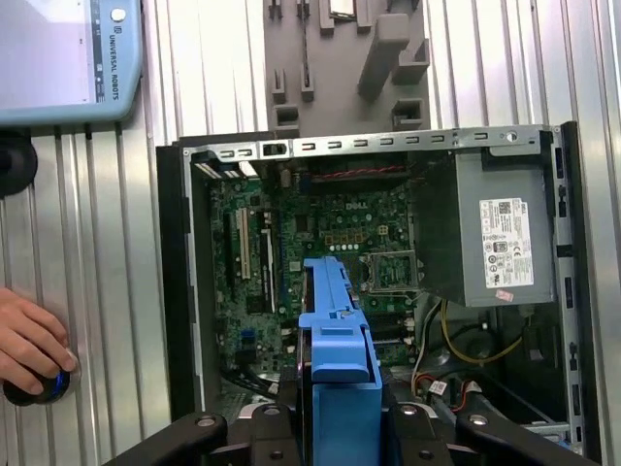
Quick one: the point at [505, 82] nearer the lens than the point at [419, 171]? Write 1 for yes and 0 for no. 0
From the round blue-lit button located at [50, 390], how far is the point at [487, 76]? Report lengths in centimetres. About 67.2 cm apart.
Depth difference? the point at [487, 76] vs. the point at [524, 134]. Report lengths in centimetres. 17.8 cm more distance.
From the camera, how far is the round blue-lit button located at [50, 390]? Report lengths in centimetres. Looks like 45.1 cm.
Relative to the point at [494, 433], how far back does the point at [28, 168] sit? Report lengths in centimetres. 38.9 cm farther.
